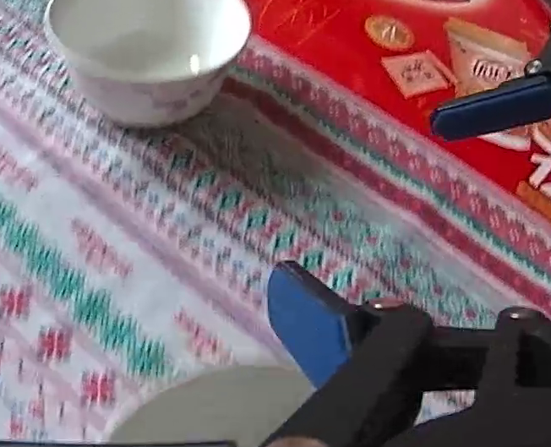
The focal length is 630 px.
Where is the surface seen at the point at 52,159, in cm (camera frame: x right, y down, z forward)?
(-11.7, -3.3, 31.8)

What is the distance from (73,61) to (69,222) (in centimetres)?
8.0

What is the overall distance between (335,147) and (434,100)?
10.9 centimetres

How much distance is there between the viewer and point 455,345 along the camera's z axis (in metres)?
0.106

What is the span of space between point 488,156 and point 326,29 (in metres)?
0.150

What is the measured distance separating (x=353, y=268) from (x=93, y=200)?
0.135 metres

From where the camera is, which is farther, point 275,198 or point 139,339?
point 275,198

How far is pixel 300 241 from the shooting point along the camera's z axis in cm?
31.9

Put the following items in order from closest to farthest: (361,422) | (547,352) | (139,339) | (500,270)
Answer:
(361,422)
(547,352)
(139,339)
(500,270)

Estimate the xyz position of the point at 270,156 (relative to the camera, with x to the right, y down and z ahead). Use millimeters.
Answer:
(-3, -37, 348)

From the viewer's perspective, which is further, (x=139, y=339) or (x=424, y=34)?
(x=424, y=34)

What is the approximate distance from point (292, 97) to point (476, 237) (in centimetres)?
13.8

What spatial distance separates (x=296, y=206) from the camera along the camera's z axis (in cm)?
33.2

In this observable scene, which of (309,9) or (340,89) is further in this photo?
(309,9)

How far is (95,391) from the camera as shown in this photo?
0.826ft

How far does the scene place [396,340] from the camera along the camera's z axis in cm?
10.2

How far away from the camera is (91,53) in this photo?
34.5 centimetres

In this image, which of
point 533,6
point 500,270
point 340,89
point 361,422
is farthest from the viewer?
point 533,6

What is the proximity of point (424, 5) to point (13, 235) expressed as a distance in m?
0.378

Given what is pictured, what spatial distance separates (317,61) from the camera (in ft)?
1.392

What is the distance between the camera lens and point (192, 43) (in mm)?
366

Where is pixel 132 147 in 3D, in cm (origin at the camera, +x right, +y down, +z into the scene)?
(-7.7, -4.1, 33.2)

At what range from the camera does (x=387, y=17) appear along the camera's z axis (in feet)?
1.554
